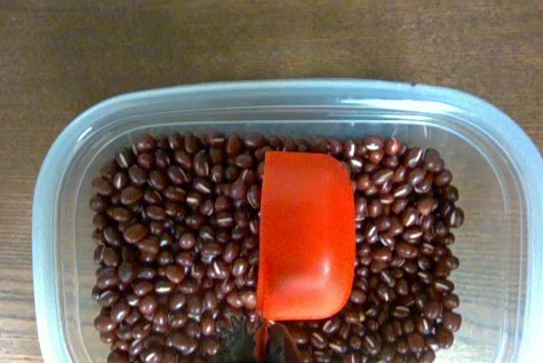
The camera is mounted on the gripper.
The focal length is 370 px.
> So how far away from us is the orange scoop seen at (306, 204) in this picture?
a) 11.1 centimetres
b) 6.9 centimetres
a
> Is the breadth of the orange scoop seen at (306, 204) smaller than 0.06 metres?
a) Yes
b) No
a
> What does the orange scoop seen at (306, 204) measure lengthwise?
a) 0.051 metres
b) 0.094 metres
a
